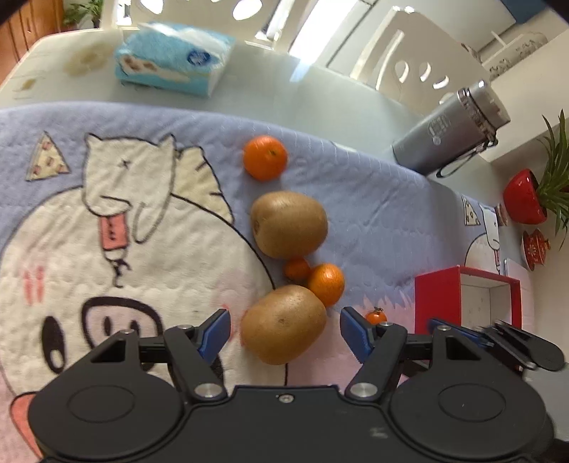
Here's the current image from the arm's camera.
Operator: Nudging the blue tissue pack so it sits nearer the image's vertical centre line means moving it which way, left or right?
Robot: right
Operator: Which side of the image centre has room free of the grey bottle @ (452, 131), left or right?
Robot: left
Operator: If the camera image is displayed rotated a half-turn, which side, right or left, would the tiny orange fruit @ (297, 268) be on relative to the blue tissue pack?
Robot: left
